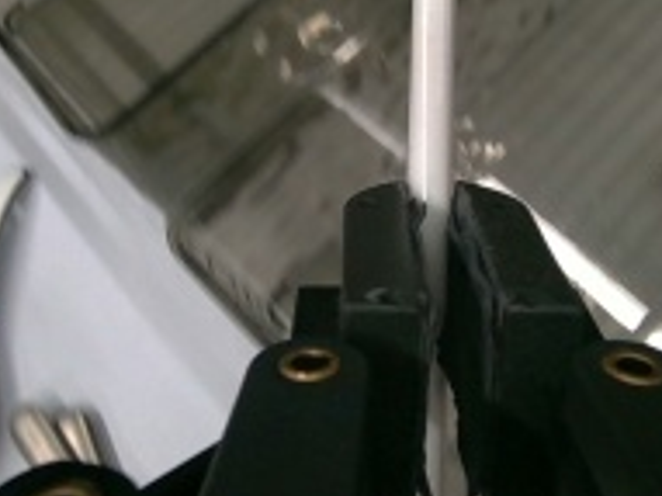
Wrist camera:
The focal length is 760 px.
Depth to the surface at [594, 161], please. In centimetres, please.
Close to 25.4 centimetres.
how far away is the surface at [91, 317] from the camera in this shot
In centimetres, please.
Close to 27.9 centimetres.
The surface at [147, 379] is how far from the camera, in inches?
About 10.4 inches.
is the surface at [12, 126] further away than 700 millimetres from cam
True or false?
false
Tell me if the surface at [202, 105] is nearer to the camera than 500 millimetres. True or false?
true
